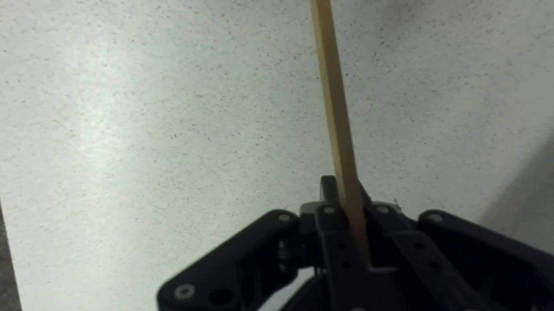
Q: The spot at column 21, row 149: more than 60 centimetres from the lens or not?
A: no
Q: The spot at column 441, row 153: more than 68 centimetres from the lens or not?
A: no
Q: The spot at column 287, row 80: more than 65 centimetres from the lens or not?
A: no
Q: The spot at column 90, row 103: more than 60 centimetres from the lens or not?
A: no
